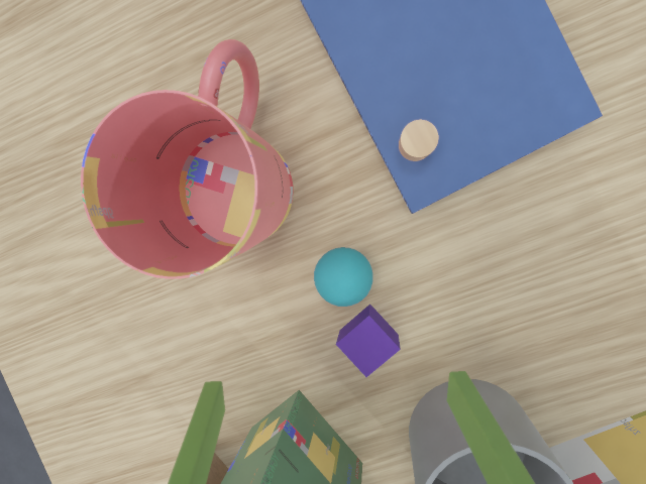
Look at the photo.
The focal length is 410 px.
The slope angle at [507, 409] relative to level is 90°.
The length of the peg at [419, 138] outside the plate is 2.7 centimetres.
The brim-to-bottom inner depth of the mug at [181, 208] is 9.9 centimetres.
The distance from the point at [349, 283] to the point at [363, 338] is 4.0 centimetres.
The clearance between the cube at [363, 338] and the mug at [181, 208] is 8.3 centimetres.
